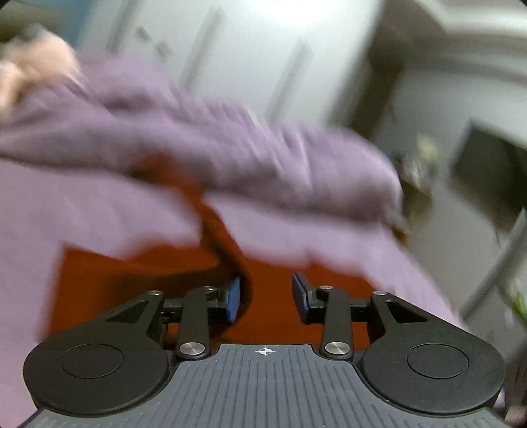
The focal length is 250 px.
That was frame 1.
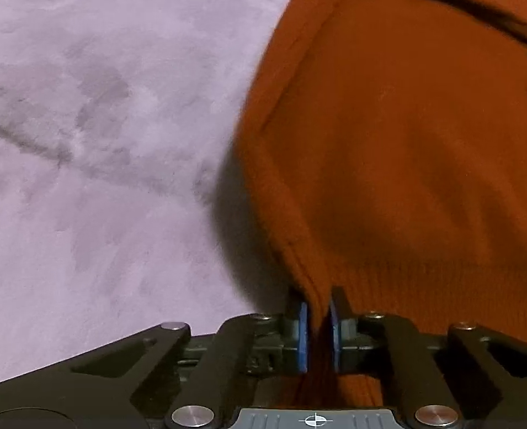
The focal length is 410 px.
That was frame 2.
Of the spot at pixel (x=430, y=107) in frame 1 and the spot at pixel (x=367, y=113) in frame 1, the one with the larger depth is the spot at pixel (x=367, y=113) in frame 1.
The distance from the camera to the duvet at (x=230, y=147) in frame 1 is 0.6 m.
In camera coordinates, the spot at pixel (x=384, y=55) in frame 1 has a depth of 2.7 m.
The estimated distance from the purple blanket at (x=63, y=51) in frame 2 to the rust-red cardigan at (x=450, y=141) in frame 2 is 0.2 m.
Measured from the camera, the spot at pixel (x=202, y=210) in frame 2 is 0.2 m away.
